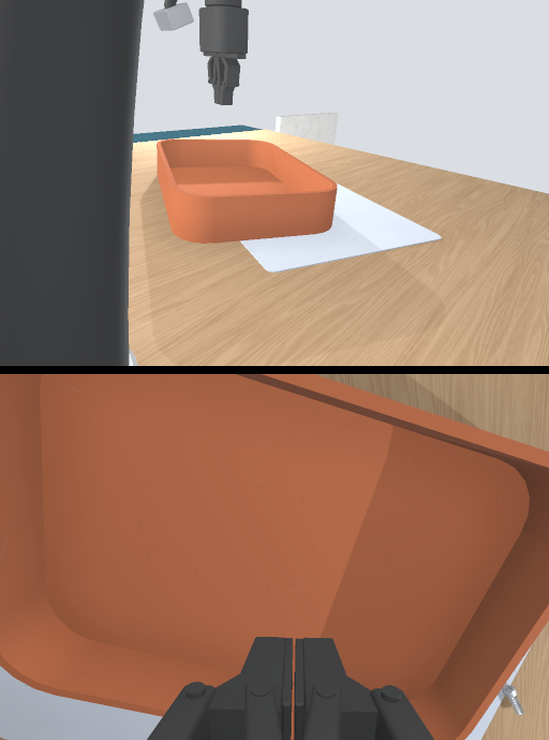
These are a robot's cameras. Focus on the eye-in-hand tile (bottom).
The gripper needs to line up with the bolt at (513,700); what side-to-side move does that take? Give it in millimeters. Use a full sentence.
Measured sideways from the fingers, the position of the bolt at (513,700) is 179 millimeters to the right.
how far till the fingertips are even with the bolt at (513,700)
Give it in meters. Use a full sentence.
Along the tool axis, the bolt at (513,700) sits beyond the tool tip by 0.139 meters.
